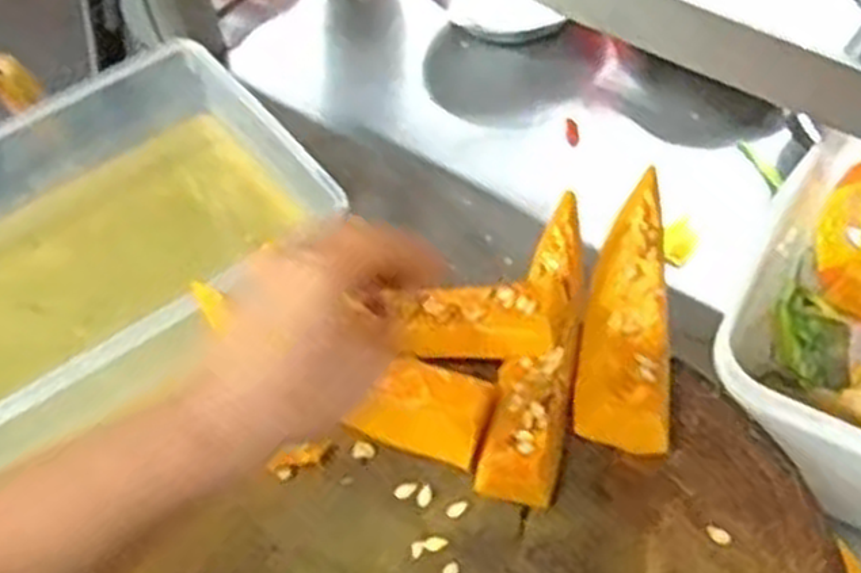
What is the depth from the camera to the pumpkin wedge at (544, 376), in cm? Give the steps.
Edges: (574, 193), (502, 502)
True span across the view ≈ 17.4 cm
Span in the image = √((574 − 502)² + (502 − 193)²) = 317 px
Focal length ≈ 1040 px
Distance from the camera = focal length × true span ÷ span in the image = 1040 × 17.4 ÷ 317 = 57.1 cm
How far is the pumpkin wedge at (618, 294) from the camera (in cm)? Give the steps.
Edges: (648, 168), (648, 456)
True span across the view ≈ 16.4 cm
Span in the image = 456 − 168 = 288 px
Distance from the camera = focal length × true span ÷ span in the image = 1040 × 16.4 ÷ 288 = 59.2 cm
